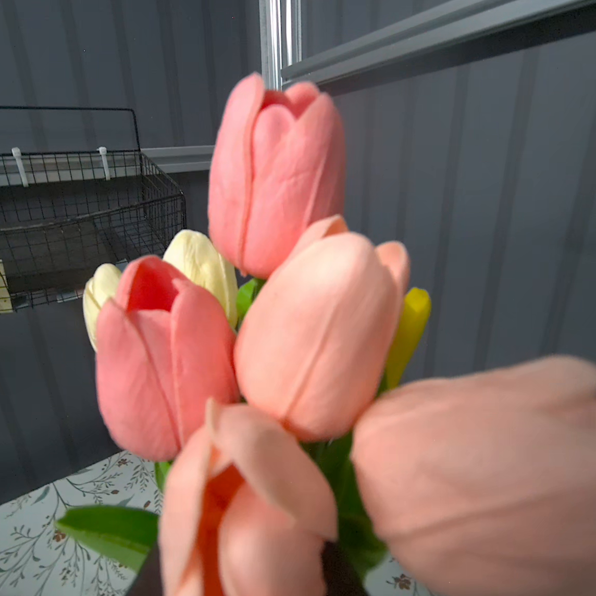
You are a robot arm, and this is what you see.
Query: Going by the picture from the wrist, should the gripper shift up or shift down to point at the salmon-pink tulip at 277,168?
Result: up
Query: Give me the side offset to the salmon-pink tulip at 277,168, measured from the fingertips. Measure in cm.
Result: 0.5 right
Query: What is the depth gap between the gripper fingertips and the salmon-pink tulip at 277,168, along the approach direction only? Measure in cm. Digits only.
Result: 1.9
